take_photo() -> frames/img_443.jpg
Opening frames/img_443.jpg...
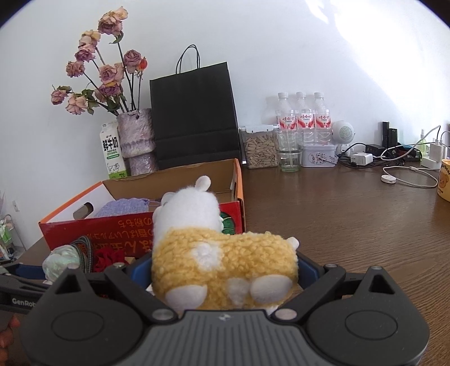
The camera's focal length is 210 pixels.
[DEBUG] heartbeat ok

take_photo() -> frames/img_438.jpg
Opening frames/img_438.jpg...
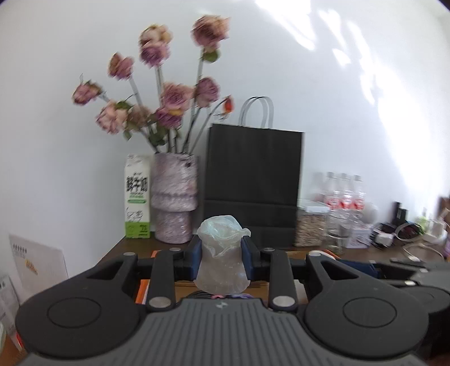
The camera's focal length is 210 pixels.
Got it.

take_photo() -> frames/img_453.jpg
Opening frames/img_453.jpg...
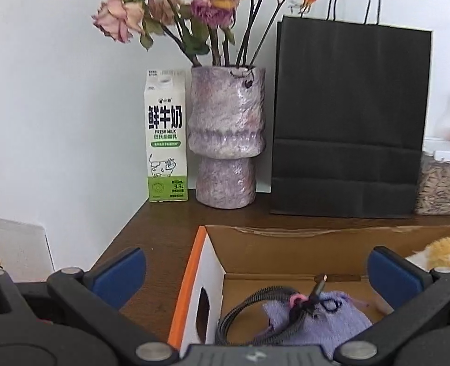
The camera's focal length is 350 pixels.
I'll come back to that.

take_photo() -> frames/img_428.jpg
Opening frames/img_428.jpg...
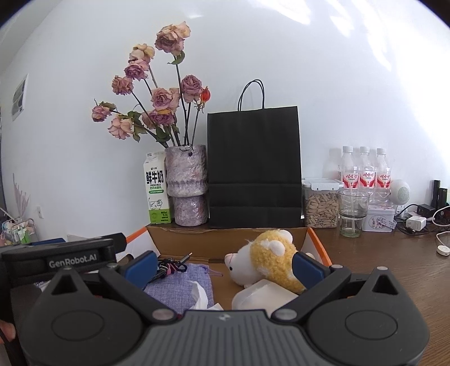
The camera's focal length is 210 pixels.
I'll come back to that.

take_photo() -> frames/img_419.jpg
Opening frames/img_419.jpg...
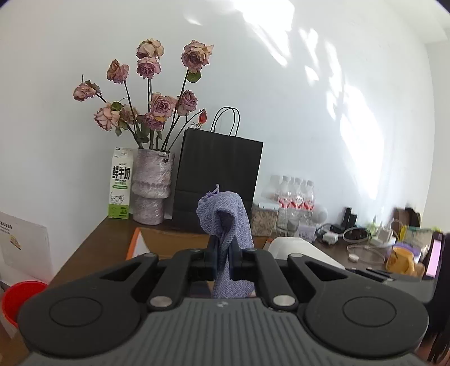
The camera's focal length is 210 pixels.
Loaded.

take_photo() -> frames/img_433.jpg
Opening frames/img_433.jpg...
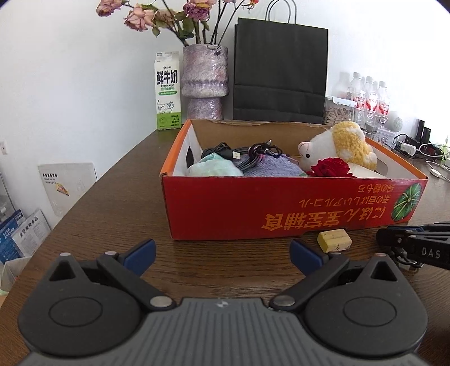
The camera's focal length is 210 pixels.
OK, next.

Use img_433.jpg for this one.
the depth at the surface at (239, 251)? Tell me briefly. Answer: It's roughly 191 mm from the lens.
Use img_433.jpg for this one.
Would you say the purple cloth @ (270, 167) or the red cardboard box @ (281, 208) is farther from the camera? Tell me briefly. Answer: The purple cloth is deeper.
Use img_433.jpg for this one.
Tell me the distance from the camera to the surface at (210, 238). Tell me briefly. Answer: Depth: 198 mm.
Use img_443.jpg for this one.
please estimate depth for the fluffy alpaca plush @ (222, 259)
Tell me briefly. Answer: Looks like 106 mm.
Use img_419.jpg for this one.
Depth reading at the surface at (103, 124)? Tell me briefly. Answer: About 466 mm from the camera.
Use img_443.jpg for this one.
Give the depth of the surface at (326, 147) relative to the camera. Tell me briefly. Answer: 531 mm, roughly.
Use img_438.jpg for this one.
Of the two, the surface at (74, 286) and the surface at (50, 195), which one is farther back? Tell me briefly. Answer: The surface at (50, 195).
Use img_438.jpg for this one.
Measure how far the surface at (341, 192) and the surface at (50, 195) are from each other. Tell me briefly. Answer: Around 1076 mm.
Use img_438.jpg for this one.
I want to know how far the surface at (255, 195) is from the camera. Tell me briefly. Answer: It's about 552 mm away.
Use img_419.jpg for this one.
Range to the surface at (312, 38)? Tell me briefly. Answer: Looks like 740 mm.
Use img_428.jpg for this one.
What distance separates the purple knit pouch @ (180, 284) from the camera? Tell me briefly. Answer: It's 277 mm away.
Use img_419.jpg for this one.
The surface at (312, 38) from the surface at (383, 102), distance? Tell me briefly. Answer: I get 576 mm.
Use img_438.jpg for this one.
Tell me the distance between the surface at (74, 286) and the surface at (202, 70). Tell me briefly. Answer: ~676 mm
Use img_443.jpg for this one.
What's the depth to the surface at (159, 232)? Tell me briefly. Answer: 130 mm from the camera.
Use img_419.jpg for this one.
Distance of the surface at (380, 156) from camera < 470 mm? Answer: No
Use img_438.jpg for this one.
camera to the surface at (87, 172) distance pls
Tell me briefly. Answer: Approximately 616 mm.
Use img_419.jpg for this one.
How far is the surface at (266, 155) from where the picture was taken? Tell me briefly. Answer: The surface at (266, 155) sits about 797 mm away.
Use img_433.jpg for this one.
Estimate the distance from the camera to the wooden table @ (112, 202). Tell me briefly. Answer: The wooden table @ (112, 202) sits about 255 mm away.
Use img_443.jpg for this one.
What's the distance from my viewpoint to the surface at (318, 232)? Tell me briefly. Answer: Depth: 264 mm.
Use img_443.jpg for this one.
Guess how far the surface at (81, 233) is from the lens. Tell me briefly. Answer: About 235 mm.
